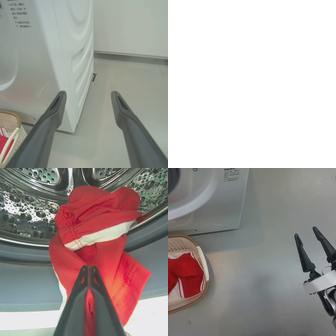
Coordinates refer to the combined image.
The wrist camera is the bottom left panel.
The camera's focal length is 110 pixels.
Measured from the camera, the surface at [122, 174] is 34.3 centimeters away.
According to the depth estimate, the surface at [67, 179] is 36.8 centimeters from the camera.
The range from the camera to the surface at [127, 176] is 33.4 centimeters.
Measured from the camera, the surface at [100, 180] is 37.2 centimeters away.
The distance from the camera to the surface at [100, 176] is 36.4 centimeters.
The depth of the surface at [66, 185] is 38.1 centimeters.
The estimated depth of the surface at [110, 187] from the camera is 36.4 centimeters.
